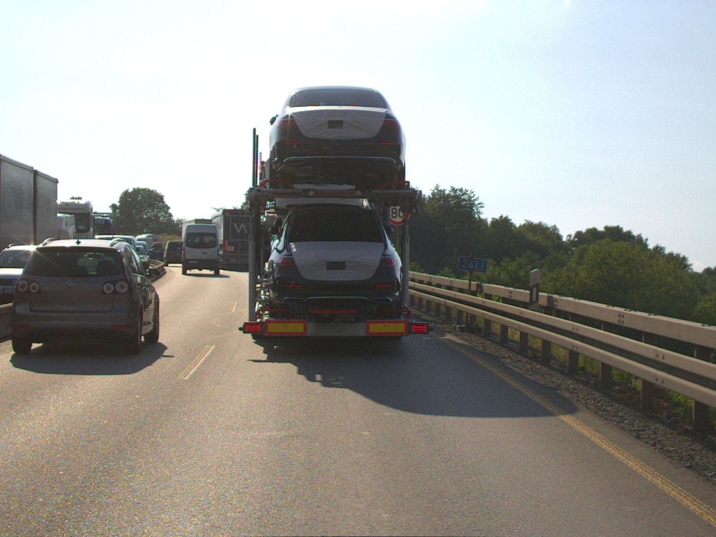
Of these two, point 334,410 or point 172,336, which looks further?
point 172,336

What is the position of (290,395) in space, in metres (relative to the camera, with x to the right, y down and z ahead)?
(-0.69, 1.28, 15.59)

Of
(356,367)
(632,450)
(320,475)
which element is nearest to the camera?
(320,475)

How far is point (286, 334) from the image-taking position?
66.9ft

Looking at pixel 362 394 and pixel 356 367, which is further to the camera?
pixel 356 367

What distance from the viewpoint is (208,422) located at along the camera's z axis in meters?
13.1

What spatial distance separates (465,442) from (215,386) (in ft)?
16.6

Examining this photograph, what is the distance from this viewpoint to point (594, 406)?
48.8 feet

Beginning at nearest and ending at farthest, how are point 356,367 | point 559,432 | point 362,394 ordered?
point 559,432
point 362,394
point 356,367

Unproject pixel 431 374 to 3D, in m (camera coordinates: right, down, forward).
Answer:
(0.87, 1.25, 18.22)

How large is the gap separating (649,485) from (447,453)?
1.91 metres

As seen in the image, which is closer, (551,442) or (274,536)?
(274,536)

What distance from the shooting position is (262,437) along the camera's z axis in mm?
12218

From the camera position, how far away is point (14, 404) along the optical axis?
14336 millimetres

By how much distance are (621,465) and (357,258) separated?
381 inches

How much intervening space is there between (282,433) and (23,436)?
2.13 meters

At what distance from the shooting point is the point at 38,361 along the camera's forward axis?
759 inches

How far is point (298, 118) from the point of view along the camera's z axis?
20.2 m

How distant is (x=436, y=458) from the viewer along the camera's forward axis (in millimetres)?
11096

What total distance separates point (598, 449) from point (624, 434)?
107 cm

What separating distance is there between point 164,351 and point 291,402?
22.7 ft

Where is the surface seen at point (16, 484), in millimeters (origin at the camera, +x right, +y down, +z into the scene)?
(-2127, 1338, 9557)

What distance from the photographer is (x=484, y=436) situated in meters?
12.4
